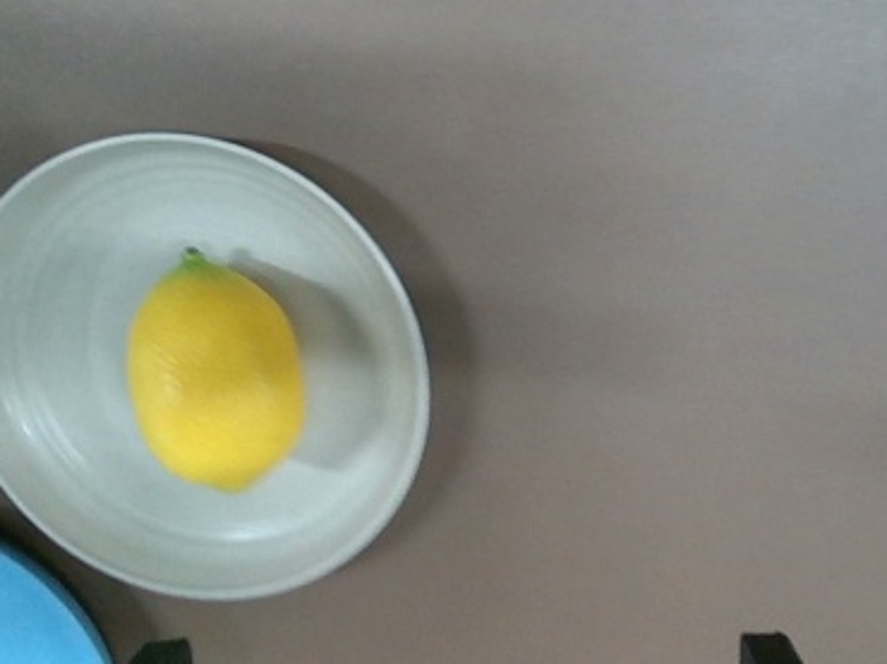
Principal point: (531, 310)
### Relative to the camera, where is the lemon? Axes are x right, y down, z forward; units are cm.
(-11.0, 1.7, 32.3)

